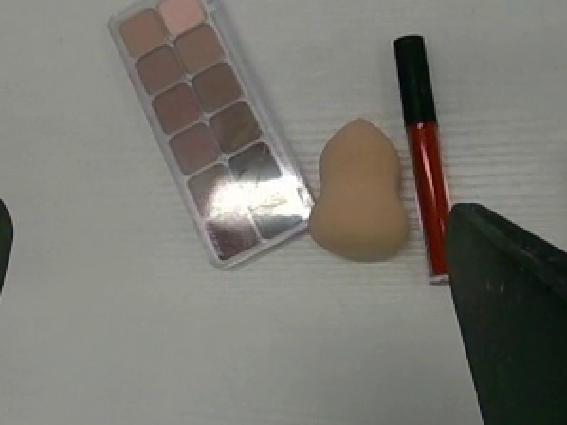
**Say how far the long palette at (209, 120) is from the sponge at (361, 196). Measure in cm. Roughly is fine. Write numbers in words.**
Eight centimetres.

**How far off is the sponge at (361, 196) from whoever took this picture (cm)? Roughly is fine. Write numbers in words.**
Twenty-nine centimetres.

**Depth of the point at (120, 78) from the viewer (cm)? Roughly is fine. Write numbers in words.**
Thirty-four centimetres.

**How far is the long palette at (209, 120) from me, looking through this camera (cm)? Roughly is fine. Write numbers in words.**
Thirty-three centimetres.

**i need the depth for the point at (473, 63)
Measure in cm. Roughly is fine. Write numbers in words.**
Thirty-one centimetres.

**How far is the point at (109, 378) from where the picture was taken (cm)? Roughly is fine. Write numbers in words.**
Thirty-three centimetres.

